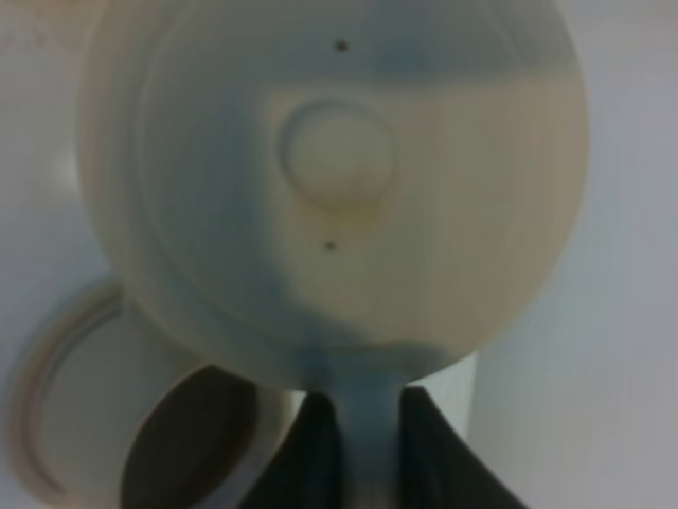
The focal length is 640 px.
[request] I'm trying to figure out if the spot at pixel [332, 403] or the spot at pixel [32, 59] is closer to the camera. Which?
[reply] The spot at pixel [332, 403]
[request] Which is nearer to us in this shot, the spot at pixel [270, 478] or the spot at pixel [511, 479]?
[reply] The spot at pixel [270, 478]
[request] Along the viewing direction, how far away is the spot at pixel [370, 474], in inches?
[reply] 4.1 inches
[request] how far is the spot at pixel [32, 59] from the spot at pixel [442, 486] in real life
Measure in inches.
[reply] 5.3 inches
